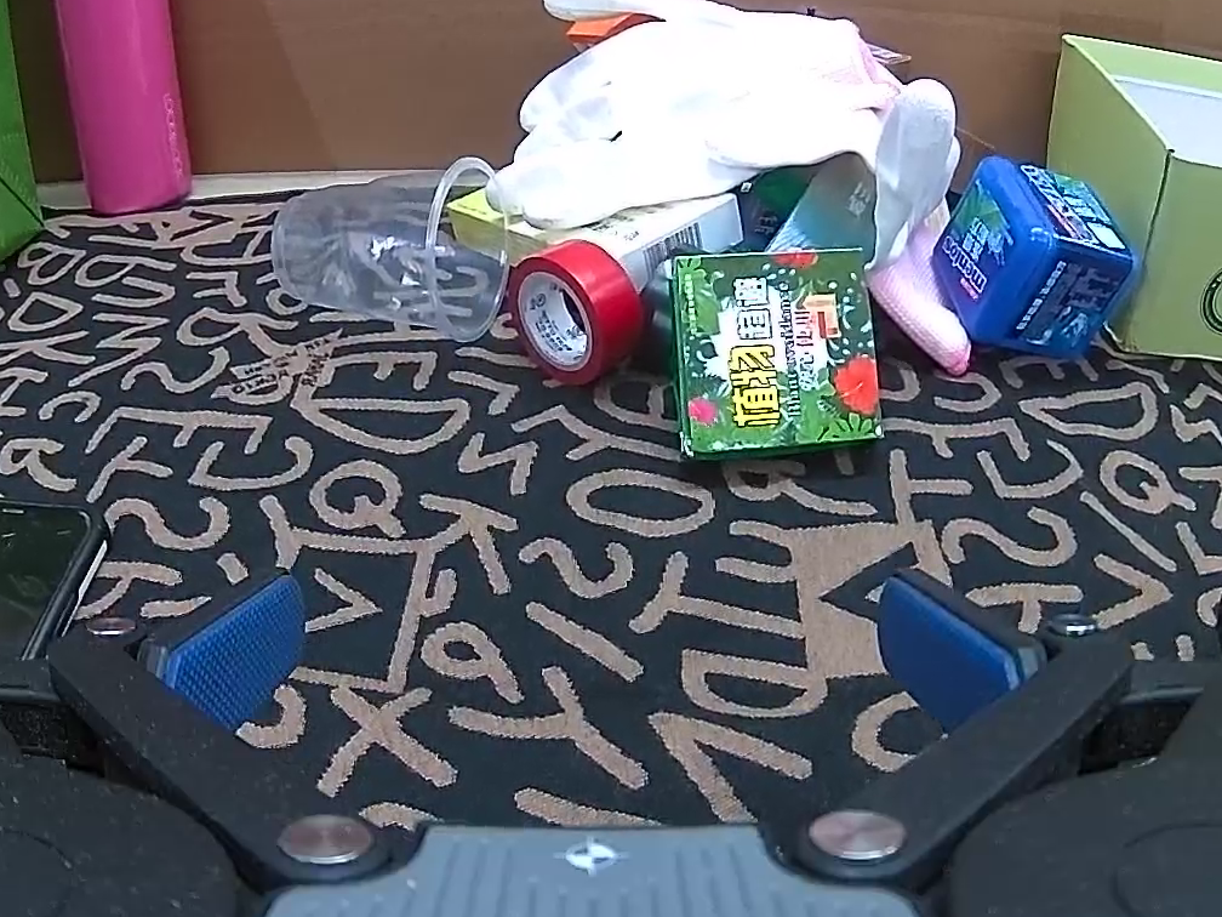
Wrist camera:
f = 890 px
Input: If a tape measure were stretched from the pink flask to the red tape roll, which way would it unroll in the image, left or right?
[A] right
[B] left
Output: A
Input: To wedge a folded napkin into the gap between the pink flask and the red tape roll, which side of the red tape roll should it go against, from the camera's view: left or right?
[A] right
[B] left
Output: B
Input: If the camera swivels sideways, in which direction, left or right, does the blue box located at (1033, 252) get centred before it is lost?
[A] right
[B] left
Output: A
